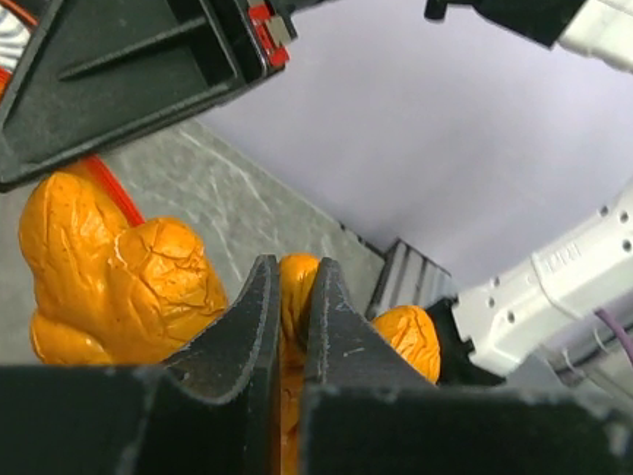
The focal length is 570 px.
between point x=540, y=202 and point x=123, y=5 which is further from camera point x=540, y=202
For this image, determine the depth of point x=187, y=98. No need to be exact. 0.18 m
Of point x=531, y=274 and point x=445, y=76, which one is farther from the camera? point x=445, y=76
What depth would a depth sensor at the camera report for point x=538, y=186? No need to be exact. 0.72 m
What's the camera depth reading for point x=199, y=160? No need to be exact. 0.69 m
